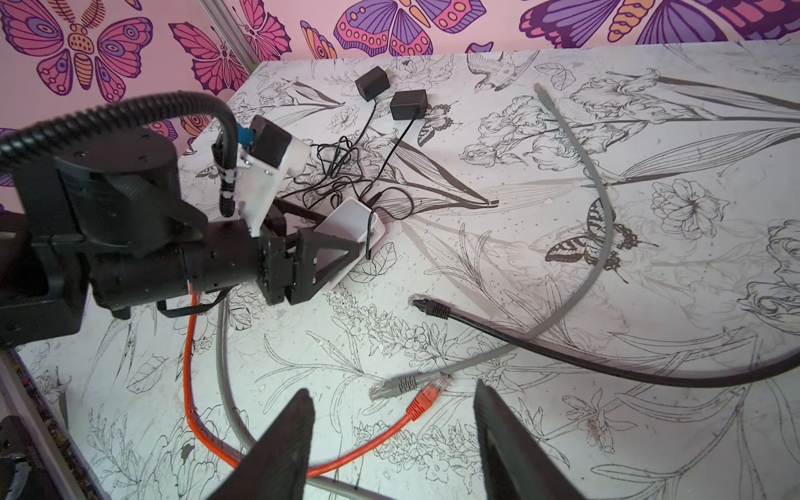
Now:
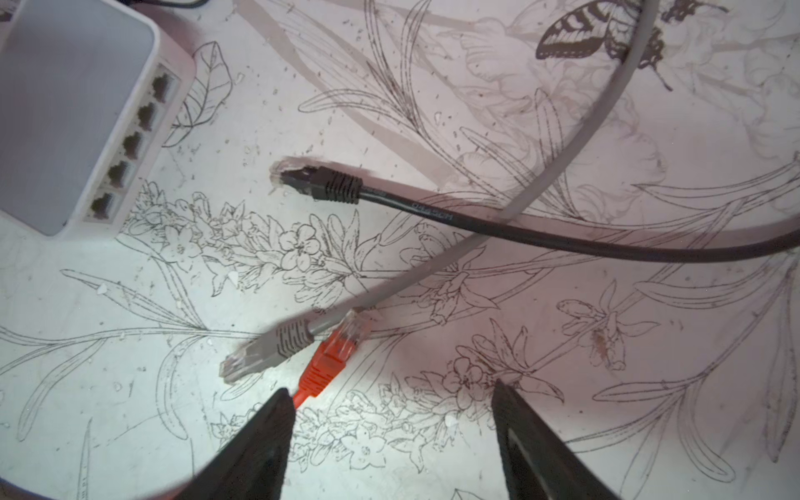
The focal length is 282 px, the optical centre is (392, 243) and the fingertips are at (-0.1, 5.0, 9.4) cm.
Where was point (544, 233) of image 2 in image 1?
[550, 350]
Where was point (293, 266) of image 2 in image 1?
[410, 346]
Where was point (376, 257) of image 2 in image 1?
[454, 349]
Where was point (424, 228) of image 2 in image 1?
[481, 338]
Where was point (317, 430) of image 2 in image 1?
[410, 446]
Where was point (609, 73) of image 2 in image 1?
[587, 271]
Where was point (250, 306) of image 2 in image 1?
[386, 364]
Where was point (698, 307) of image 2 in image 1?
[667, 419]
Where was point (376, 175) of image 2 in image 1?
[458, 307]
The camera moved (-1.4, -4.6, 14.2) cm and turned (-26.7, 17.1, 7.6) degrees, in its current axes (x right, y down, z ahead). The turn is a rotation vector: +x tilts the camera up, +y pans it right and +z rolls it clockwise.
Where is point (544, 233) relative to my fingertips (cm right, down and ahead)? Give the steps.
Same point in image 1: (550, 350)
Lens distortion: small
Corrected for the turn = (550, 350) rotated by (26.7, -17.1, -7.6) degrees = (450, 196)
Disparity in x = 450 - 544 = -94 px
Pixels from centre = 450 - 392 = 58 px
Depth = (focal length · move right - pixels from centre · move ahead) / disparity = (282 · (-1.4) - 58 · 14.2) / (-94) = (-394.8 - 823.6) / (-94) = -1218.4 / (-94) = 13.0 cm
Right of the camera = (x - centre x) · depth / focal length = (544 - 392) · 13.0 / 282 = 7.0 cm
Down from the camera = (y - centre y) · depth / focal length = (233 - 243) · 13.0 / 282 = -0.5 cm
Offset = (right, down, depth) - fingertips = (7.0, -0.5, 13.0) - (-0.1, 5.0, 9.4) = (7.1, -5.5, 3.6) cm
Would closing now pinch that exact spot? no
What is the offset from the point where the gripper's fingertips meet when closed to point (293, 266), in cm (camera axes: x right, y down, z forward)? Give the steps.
Same point in image 1: (410, 346)
Lens distortion: small, but non-square pixels can throw off triangulation
Estimated depth ≈ 14.1 cm
Right of the camera = (x - centre x) · depth / focal length = (293 - 392) · 14.1 / 282 = -4.9 cm
Down from the camera = (y - centre y) · depth / focal length = (266 - 243) · 14.1 / 282 = 1.2 cm
Offset = (right, down, depth) - fingertips = (-4.9, 1.2, 14.1) - (-0.1, 5.0, 9.4) = (-4.8, -3.8, 4.7) cm
Would closing now pinch that exact spot? no
